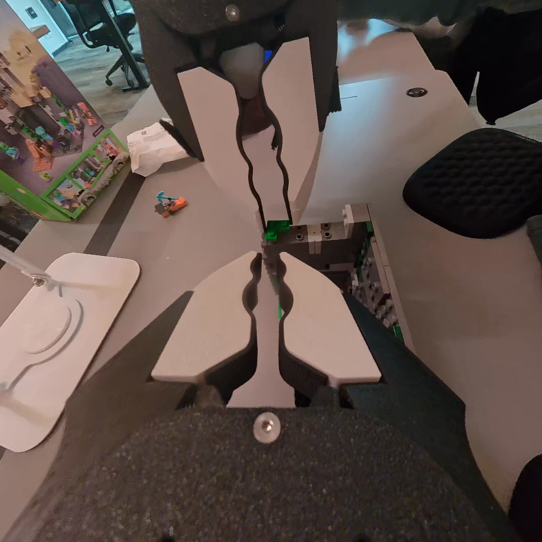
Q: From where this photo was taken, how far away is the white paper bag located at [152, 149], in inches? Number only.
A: 16.1
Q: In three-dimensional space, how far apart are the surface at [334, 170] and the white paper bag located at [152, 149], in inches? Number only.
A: 12.7
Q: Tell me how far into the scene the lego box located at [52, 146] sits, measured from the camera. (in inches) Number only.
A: 14.3
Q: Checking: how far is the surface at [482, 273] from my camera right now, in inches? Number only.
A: 9.4
